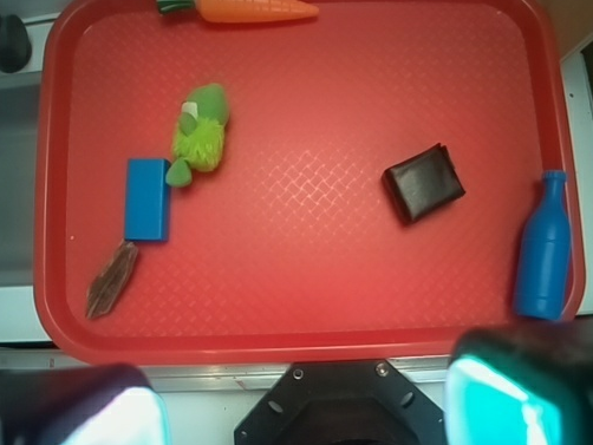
**Question:** Where in the image do you see the carrot, and how far from the camera (in cm)?
**Answer:** (240, 4), 30.9 cm

**Question:** Distance from camera to the spot at pixel (567, 21): does it exceed 20 cm? Write 1 for yes and 0 for no.
**Answer:** 1

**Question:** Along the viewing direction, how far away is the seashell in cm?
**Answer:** Can't see any seashell

**Question:** Give the depth of the blue bottle relative to the camera. Use cm.
**Answer:** 27.3 cm

**Question:** Tell me the distance from the viewpoint to the wood chip. Use cm.
**Answer:** 28.5 cm

**Question:** Find the green plush toy and give the pixel.
**Answer:** (200, 138)

